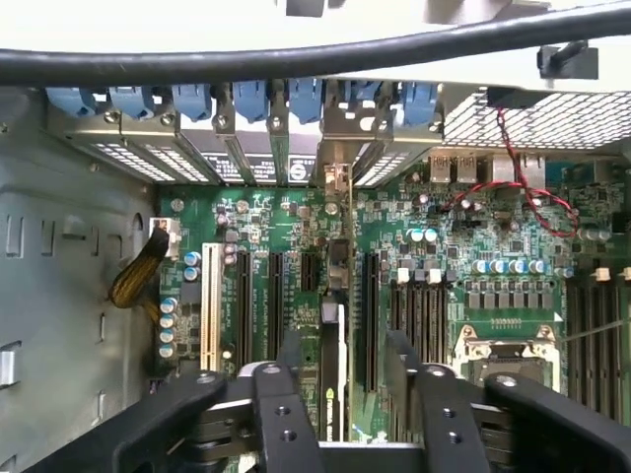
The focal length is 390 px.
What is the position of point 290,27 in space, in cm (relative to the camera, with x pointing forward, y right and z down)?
(10.5, -0.7, -5.8)

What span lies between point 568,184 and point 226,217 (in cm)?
23.7

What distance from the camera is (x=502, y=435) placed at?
0.10m

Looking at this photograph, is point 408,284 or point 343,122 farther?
point 408,284

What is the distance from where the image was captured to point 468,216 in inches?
10.36

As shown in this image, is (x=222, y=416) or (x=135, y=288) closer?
(x=222, y=416)

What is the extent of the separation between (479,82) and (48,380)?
0.18m

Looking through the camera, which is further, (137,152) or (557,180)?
(557,180)

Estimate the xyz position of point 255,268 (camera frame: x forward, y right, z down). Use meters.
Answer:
(0.253, -0.038, 0.018)

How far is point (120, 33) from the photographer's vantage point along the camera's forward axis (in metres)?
0.10

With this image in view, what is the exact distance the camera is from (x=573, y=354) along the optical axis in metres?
0.26

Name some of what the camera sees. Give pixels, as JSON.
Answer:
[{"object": "gpu", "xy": [335, 345]}]

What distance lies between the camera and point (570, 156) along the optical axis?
9.55 inches

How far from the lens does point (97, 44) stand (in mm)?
101

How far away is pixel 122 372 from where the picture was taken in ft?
0.71

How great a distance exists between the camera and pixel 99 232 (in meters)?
0.19

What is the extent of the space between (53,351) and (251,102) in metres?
0.12

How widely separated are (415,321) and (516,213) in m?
0.10
